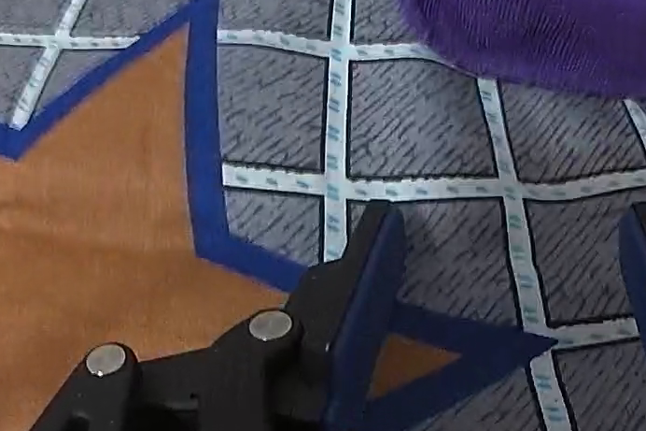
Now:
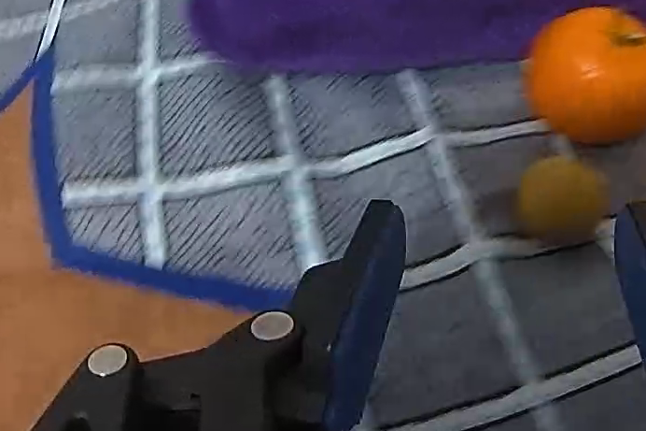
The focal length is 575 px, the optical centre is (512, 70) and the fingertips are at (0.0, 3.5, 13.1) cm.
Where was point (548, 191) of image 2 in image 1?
out of view
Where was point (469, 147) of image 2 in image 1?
out of view
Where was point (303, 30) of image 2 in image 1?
[533, 35]
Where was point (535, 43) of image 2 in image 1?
out of view
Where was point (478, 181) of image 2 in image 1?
out of view
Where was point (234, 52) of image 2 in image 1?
[453, 46]
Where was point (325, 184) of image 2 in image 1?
[541, 212]
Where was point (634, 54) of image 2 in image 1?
out of view
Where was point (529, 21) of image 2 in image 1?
out of view
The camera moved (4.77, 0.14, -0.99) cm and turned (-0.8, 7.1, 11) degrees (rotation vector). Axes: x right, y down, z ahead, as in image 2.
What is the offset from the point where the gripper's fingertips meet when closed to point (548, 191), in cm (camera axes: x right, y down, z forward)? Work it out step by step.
In image 1: out of view, so can't triangulate
Depth by eye ≈ 14.4 cm
Right of the camera = (x − centre x) × depth / focal length = (548 − 512) × 14.4 / 575 = 0.9 cm
Down from the camera = (y − centre y) × depth / focal length = (191 − 70) × 14.4 / 575 = 3.0 cm
From the fingertips = (right, down, depth) − fingertips = (0.9, 3.0, 14.4) − (0.0, 3.5, 13.1) = (0.9, -0.5, 1.3) cm
Between the fingers? maybe
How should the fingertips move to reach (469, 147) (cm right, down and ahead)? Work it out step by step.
In image 1: out of view, so can't triangulate
Depth by eye ≈ 16.7 cm
Right of the camera = (x − centre x) × depth / focal length = (469 − 512) × 16.7 / 575 = -1.2 cm
Down from the camera = (y − centre y) × depth / focal length = (147 − 70) × 16.7 / 575 = 2.2 cm
From the fingertips = (right, down, depth) − fingertips = (-1.2, 2.2, 16.7) − (0.0, 3.5, 13.1) = (-1.2, -1.3, 3.6) cm
Between the fingers? no
